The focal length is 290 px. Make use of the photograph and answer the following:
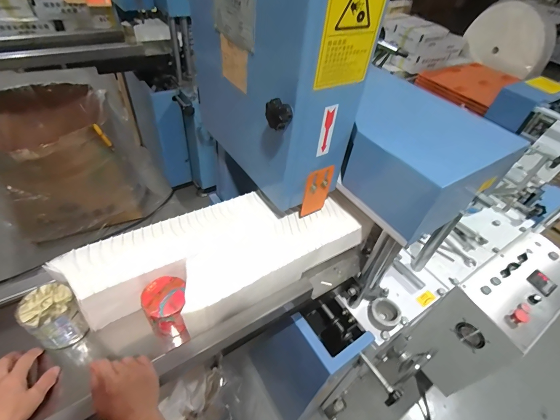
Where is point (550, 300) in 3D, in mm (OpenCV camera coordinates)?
(846, 284, 923)

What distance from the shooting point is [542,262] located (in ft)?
3.39

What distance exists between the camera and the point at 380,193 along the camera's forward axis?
2.316 ft

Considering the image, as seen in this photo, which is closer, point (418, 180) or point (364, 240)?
point (418, 180)

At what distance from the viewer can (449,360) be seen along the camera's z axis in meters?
0.99

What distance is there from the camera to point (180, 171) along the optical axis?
6.515 ft

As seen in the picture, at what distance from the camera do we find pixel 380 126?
62.8 cm

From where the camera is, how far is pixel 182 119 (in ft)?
5.35

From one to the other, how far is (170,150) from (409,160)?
1.58 metres

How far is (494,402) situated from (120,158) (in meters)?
2.12

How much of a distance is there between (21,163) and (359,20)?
1.46 metres

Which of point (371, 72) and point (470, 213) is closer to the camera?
point (371, 72)

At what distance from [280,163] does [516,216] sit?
1.12m

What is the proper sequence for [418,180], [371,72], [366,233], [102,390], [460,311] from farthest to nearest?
[460,311] → [366,233] → [418,180] → [371,72] → [102,390]

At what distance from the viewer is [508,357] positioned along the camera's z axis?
2.810 feet

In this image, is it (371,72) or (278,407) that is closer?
(371,72)

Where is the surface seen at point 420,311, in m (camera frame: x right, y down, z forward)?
(0.390, 0.282, 0.821)

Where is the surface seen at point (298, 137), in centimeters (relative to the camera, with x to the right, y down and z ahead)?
(3.2, -12.5, 50.8)

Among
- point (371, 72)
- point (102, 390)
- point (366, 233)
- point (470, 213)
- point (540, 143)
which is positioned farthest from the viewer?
point (540, 143)

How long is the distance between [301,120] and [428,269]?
721mm

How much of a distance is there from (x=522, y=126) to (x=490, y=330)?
180.2 centimetres

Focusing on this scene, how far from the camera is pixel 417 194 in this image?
675mm

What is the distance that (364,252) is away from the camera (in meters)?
0.77
